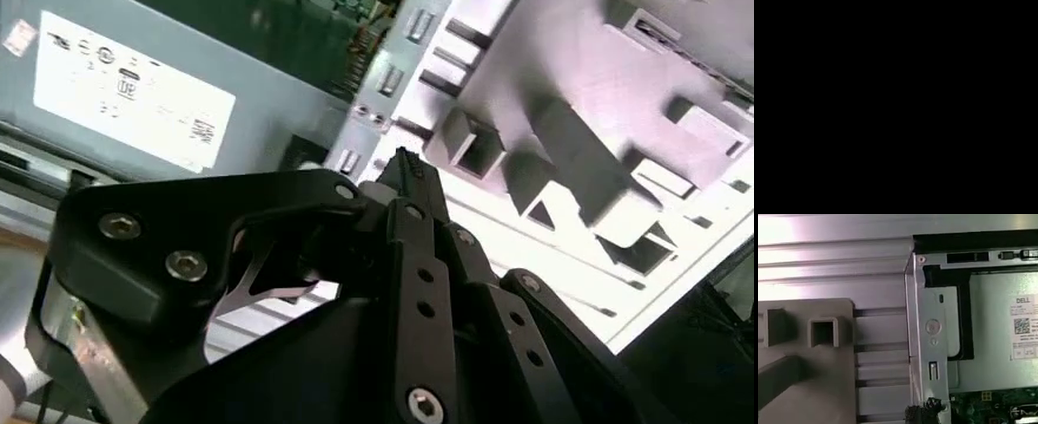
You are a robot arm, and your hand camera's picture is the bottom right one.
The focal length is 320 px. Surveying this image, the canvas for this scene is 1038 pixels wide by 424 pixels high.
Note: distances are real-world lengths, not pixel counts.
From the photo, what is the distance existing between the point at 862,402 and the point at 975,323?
20.5cm

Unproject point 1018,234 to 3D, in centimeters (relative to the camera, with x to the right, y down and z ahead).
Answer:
(7.5, -5.3, 19.6)

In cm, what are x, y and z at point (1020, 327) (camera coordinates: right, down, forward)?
(8.0, 0.5, 21.0)

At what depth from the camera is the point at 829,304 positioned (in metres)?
0.358

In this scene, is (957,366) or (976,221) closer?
(957,366)

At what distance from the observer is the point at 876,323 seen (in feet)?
1.201

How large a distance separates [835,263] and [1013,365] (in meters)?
0.229

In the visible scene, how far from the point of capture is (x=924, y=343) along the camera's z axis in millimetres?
196

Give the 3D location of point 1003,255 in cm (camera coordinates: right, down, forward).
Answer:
(6.6, -4.0, 19.7)

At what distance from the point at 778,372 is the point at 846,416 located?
0.321 ft

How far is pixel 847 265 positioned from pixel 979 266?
0.648ft

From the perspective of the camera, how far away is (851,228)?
359mm

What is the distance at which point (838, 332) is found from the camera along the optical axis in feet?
1.059

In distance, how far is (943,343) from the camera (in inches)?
7.75

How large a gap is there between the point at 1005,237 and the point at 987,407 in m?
0.220

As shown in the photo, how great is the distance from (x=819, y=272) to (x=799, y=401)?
144 mm

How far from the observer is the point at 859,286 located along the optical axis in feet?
1.192

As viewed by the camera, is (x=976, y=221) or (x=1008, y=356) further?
(x=976, y=221)

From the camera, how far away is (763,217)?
35.8 cm

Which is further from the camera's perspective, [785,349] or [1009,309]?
[785,349]

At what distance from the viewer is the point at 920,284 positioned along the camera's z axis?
19.6 centimetres
